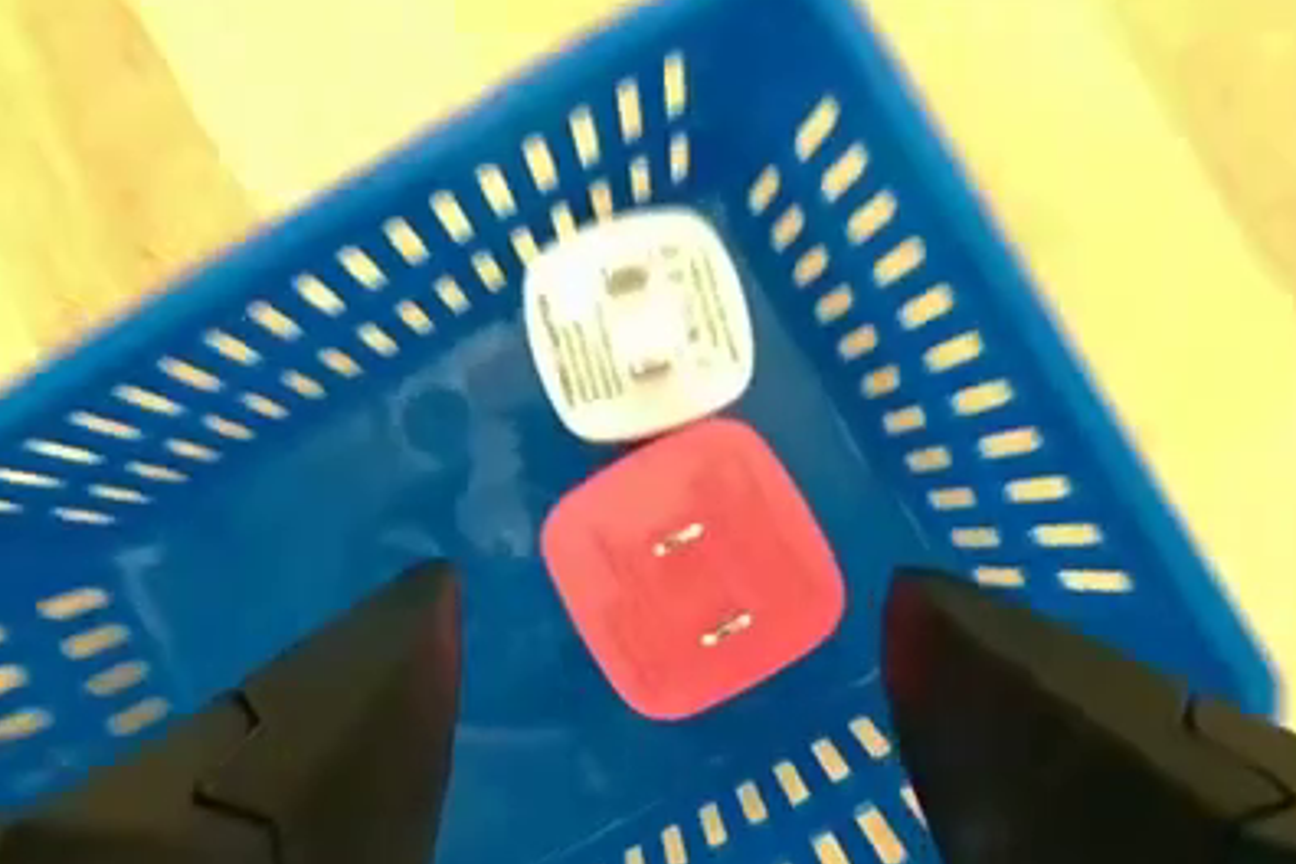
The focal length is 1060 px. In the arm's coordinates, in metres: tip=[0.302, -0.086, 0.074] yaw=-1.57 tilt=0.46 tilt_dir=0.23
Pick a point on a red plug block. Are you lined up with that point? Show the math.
Red plug block: at (695, 567)
Where the gripper would land: (668, 574)
Offset right in the picture ~ 0.004 m
Offset up in the picture ~ 0.001 m
Picture right, in the arm's axes = (cos(yaw), sin(yaw)) = (cos(-1.57), sin(-1.57)) = (0.001, -1.000)
Picture up, in the arm's axes = (-sin(yaw), cos(yaw)) = (1.000, 0.001)
Move = offset right * picture right + offset up * picture up = 0.004 * (0.001, -1.000) + 0.001 * (1.000, 0.001) = (0.001, -0.004) m
Target = tip + move = (0.302, -0.086) + (0.001, -0.004) = (0.303, -0.090) m
Distance to move = sqrt(0.001**2 + (-0.004)**2) = 0.004 m
Lined up (within 0.02 m)? 0.004 < 0.02, so yes
